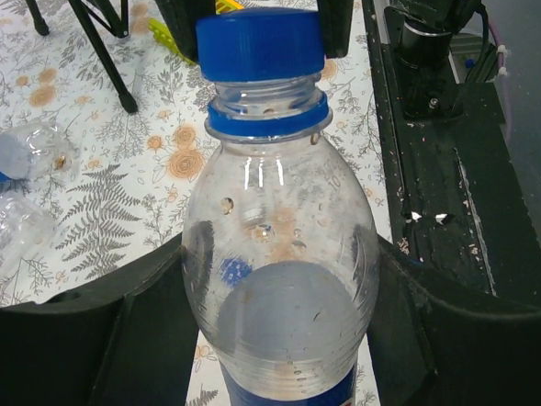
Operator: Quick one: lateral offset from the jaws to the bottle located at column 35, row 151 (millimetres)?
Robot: My estimate is 288 millimetres left.
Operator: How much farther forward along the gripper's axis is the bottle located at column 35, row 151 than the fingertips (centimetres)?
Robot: Looks like 21.1 centimetres.
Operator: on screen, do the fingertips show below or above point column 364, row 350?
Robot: In the frame, the fingertips are above point column 364, row 350.
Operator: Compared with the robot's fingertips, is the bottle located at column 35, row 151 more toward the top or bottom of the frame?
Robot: The bottle located at column 35, row 151 is closer to the top edge than the robot's fingertips.
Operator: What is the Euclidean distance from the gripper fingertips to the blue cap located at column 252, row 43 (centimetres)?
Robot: Looks like 9.1 centimetres.
